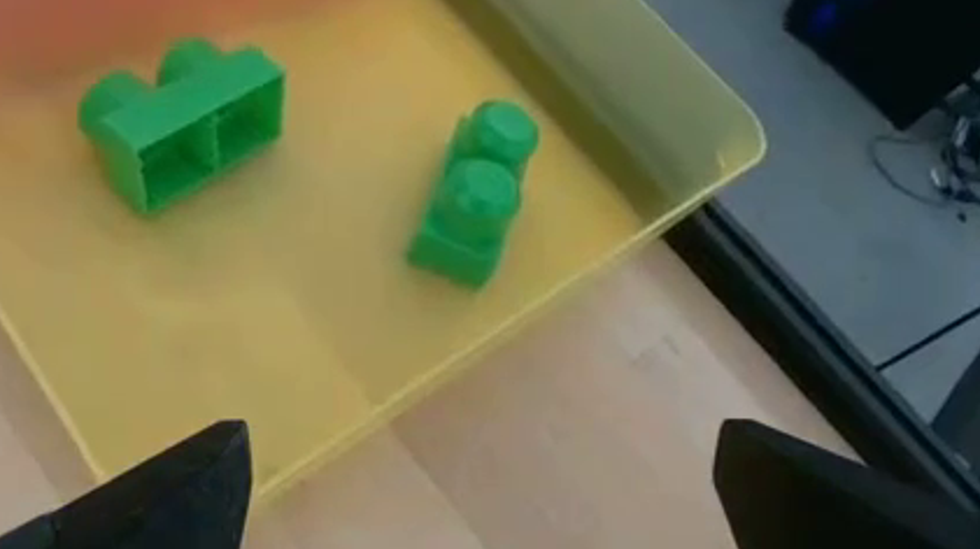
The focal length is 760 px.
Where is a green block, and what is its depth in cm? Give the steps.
Position in the image: (171, 131)
Edge pixels: (101, 161), (277, 66)
Apparent size = √((277 − 101)² + (161 − 66)²) = 200 px
Physical size ≈ 6.7 cm
Distance = focal length × physical size / apparent size = 760 × 6.7 / 200 = 25.5 cm
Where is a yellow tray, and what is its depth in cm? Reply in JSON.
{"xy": [233, 308], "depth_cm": 25.0}
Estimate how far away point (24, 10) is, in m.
0.24
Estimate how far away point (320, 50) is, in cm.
31.5
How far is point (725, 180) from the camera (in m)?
0.26
